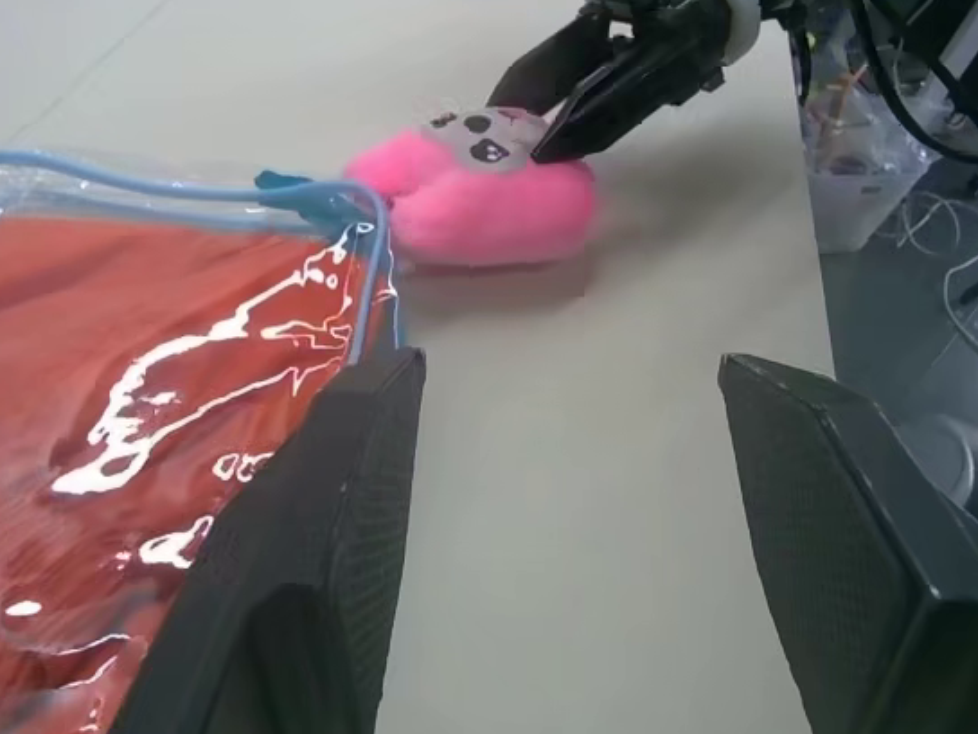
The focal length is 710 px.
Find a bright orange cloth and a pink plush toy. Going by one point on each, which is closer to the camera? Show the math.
Bright orange cloth: pixel (137, 362), depth ~ 21.8 cm
Pink plush toy: pixel (468, 195), depth ~ 27.5 cm
Comparison: 21.8 < 27.5
Answer: bright orange cloth
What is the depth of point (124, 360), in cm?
21.8
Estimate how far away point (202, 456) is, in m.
0.20
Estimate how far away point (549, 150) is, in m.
0.29
